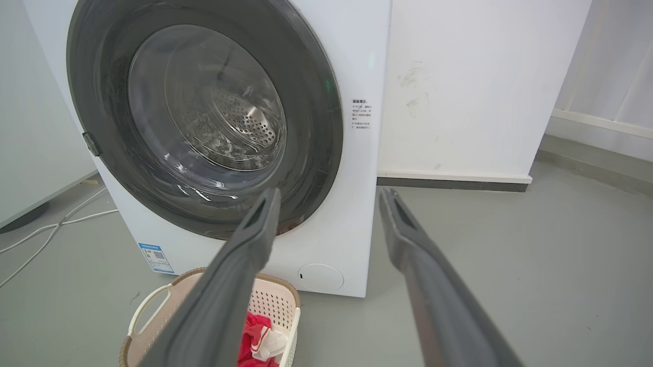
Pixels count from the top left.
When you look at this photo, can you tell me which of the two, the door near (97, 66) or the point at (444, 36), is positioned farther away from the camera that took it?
the point at (444, 36)
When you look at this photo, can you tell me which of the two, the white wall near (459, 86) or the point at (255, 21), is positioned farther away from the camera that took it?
the white wall near (459, 86)
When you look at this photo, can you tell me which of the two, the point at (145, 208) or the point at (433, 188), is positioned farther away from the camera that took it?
the point at (433, 188)
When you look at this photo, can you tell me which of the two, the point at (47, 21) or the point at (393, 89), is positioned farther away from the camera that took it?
the point at (393, 89)
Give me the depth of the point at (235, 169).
56.4 centimeters
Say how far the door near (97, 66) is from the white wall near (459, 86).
100.4 centimeters
